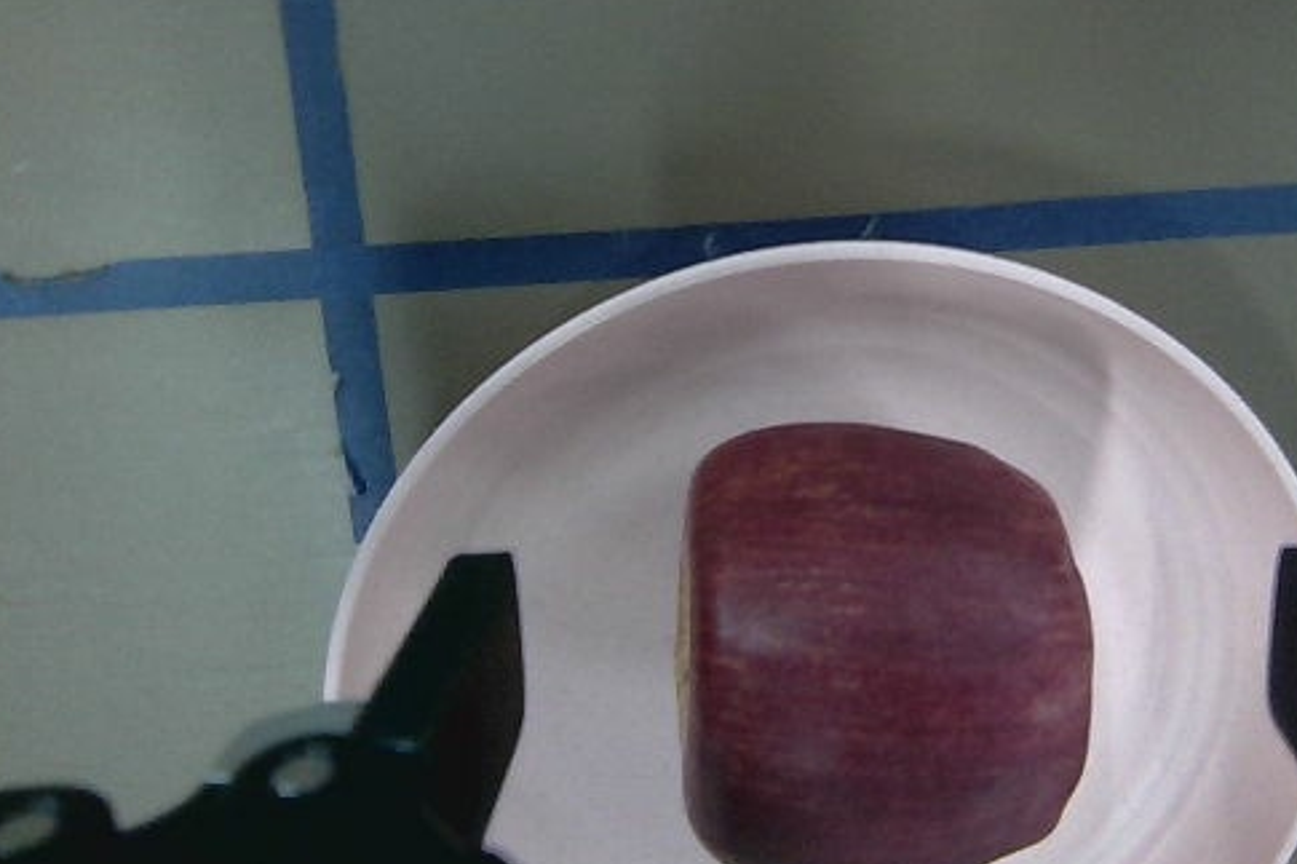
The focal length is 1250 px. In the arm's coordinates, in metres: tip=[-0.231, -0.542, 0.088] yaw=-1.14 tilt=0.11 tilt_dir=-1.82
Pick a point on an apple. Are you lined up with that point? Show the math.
Apple: pixel (889, 659)
Going straight down, the gripper lands at: (850, 422)
Gap right in the image ≈ 0.002 m
Gap up in the image ≈ -0.023 m
Image right, in the arm's axes = (cos(yaw), sin(yaw)) = (cos(-1.14), sin(-1.14)) = (0.418, -0.909)
Image up, in the arm's axes = (-sin(yaw), cos(yaw)) = (0.909, 0.418)
Move = gap right × image right + gap up × image up = 0.002 × (0.418, -0.909) + (-0.023) × (0.909, 0.418) = (-0.020, -0.011) m
Target = tip + move = (-0.231, -0.542) + (-0.020, -0.011) = (-0.251, -0.553) m
Length of the move = √((-0.020)² + (-0.011)²) = 0.023 m
Lined up (within 0.02 m)? 0.023 ≥ 0.02, so no
